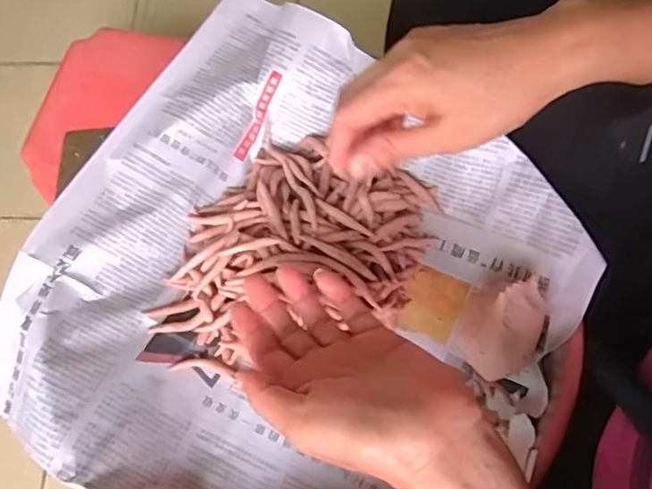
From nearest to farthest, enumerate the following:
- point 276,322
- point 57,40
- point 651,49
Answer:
point 651,49 → point 276,322 → point 57,40

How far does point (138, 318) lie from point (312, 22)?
10.00 inches

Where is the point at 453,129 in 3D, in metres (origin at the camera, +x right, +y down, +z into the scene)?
(0.069, -0.062, 0.312)

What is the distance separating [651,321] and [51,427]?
38.2 centimetres

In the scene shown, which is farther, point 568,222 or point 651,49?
point 568,222

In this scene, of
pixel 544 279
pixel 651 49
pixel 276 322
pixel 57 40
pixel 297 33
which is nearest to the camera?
pixel 651 49

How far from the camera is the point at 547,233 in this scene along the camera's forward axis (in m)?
0.39

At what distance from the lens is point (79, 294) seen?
40.8 centimetres

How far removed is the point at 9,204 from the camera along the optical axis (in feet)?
3.11

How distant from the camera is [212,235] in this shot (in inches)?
16.86

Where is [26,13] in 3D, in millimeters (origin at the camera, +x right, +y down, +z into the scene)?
(-598, -463, 1157)

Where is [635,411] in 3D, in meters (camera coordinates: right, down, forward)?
(0.166, 0.090, 0.312)

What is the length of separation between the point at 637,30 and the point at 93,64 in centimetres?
72.4

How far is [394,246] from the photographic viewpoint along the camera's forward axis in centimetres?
42.2

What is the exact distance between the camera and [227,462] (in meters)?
0.39

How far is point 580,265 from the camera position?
1.197 feet

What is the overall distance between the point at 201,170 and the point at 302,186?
0.08 m

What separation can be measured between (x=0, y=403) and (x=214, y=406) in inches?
5.83

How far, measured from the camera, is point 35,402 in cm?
36.9

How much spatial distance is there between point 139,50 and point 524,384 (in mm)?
693

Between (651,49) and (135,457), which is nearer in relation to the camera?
(651,49)

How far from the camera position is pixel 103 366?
39.0 cm

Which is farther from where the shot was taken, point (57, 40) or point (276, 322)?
point (57, 40)
